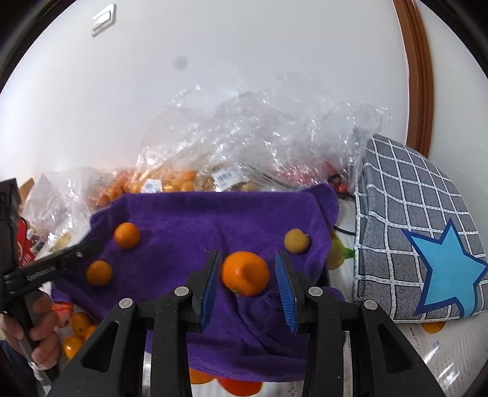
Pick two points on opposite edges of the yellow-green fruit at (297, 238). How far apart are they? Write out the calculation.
Actual size ≈ 2.7 cm
Edge pixels: (293, 253), (301, 229)
Apparent size = √((301 - 293)² + (253 - 229)²) = 25 px
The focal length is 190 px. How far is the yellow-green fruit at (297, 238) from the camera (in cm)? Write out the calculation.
Depth = focal length · actual size / apparent size = 190 · 2.7 / 25 = 20.5 cm
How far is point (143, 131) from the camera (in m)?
0.389
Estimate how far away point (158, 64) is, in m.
0.302
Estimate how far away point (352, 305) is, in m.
0.068
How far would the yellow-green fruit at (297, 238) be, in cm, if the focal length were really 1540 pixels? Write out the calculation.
Depth = focal length · actual size / apparent size = 1540 · 2.7 / 25 = 166.3 cm
